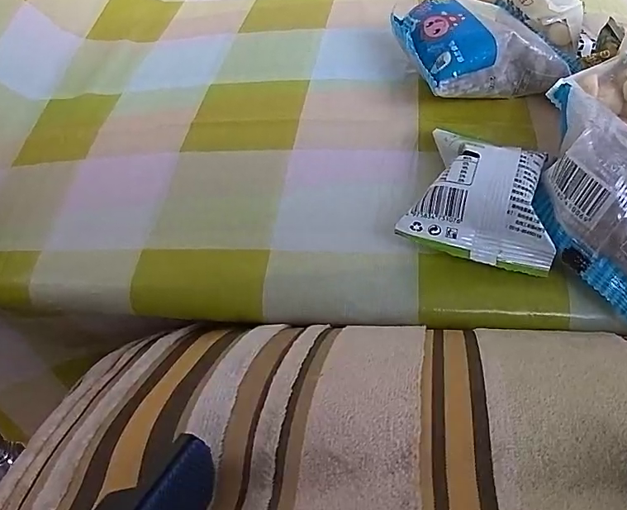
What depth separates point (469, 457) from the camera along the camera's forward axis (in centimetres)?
10.4

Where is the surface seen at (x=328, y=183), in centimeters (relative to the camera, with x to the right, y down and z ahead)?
(0.6, -3.0, 21.5)

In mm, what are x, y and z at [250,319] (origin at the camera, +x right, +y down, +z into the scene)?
(-24, 24, 189)

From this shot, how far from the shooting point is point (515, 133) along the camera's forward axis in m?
0.224

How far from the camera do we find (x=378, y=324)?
179 millimetres

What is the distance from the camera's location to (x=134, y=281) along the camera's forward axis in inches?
7.82

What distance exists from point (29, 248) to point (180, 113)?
102mm

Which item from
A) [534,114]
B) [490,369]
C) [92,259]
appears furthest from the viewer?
[534,114]

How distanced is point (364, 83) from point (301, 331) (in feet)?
0.485

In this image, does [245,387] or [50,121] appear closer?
[245,387]

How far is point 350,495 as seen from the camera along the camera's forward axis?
0.102 meters

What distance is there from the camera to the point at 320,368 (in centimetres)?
14.1

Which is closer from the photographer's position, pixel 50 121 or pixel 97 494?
pixel 97 494

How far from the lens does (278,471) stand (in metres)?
0.111

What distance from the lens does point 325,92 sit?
0.833ft

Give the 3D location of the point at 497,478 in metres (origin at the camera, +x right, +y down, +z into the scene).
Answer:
(0.039, 0.049, 0.098)

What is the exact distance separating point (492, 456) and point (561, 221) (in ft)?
0.321

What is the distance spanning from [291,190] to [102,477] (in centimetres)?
13.7

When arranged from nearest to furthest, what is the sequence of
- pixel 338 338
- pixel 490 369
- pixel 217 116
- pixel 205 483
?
pixel 205 483 < pixel 490 369 < pixel 338 338 < pixel 217 116

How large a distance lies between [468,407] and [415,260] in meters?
0.078

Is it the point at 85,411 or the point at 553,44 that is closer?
the point at 85,411

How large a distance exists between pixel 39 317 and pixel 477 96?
23.2cm

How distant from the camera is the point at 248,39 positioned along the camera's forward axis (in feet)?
0.968
